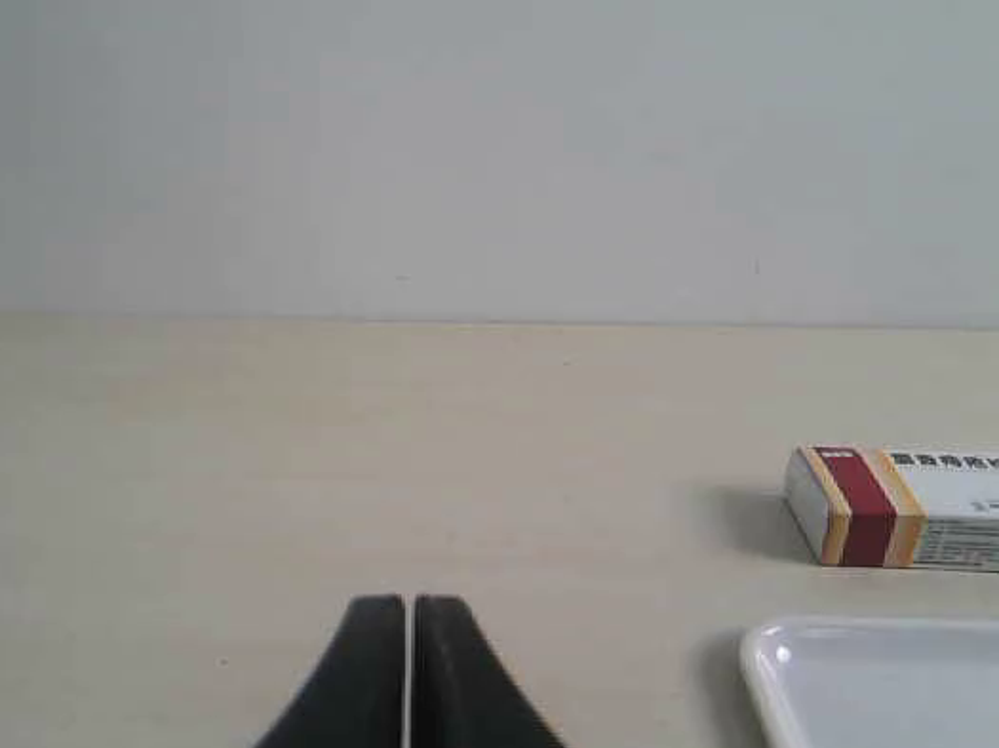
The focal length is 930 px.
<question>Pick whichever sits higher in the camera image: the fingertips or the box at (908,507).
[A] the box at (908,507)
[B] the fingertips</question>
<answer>[A] the box at (908,507)</answer>
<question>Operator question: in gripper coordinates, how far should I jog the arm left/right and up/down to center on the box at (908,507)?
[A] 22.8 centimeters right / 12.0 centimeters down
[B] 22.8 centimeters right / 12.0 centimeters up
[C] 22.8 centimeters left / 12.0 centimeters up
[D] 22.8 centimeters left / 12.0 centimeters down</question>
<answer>[A] 22.8 centimeters right / 12.0 centimeters down</answer>
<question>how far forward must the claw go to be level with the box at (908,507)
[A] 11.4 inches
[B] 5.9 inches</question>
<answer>[A] 11.4 inches</answer>
